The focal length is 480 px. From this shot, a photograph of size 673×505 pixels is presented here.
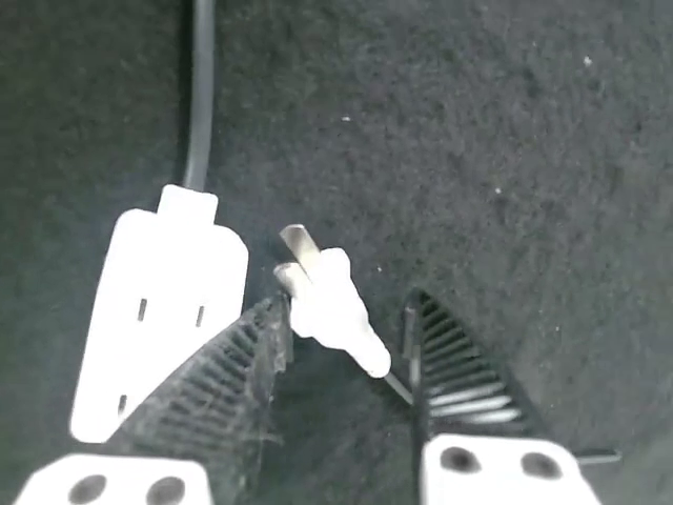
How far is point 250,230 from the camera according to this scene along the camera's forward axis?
11.8 cm

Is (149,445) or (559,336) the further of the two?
(559,336)

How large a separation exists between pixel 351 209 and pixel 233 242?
32 mm

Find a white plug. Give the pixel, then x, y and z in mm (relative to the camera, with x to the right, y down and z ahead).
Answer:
(333, 305), at (1, 16, 128)

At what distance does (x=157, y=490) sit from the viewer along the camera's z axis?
72 millimetres

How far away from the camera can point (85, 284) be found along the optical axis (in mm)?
108

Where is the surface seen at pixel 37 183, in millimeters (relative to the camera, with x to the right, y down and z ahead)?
(-61, -13, 99)

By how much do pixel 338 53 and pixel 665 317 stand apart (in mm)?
164

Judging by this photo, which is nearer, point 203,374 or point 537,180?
point 203,374

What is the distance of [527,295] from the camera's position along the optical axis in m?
0.156

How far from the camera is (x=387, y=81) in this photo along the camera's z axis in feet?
0.392

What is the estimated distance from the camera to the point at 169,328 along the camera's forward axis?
114 millimetres

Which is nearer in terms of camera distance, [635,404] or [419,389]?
[419,389]

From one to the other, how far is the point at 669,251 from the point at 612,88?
0.070m

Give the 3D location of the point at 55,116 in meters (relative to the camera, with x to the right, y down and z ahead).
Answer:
(-0.056, -0.026, 0.097)

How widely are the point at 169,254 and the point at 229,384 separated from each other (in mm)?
34

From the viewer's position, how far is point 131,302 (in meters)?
0.110

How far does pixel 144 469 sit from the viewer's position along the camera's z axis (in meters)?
0.073
